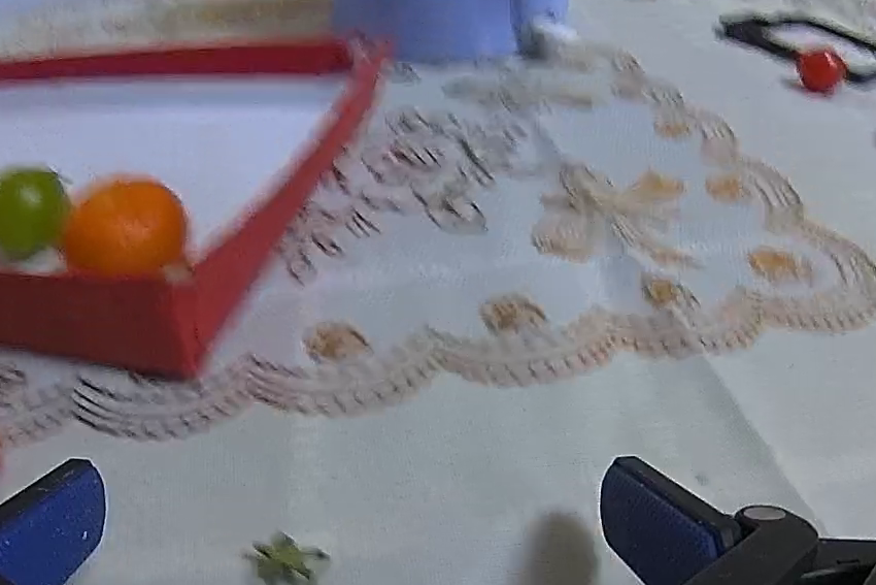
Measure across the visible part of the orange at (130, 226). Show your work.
Real size ~ 4.0 cm
Endpoints: (65, 226), (188, 226)
Apparent size = 188 - 65 = 123 px
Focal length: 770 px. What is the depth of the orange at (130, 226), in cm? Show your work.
Distance from the camera = focal length * real size / apparent size = 770 * 4.0 / 123 = 25.0 cm
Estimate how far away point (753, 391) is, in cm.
18.8
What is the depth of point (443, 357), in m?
0.213
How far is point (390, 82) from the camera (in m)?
0.394
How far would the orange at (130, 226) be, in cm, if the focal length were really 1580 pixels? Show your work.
Distance from the camera = focal length * real size / apparent size = 1580 * 4.0 / 123 = 51.4 cm
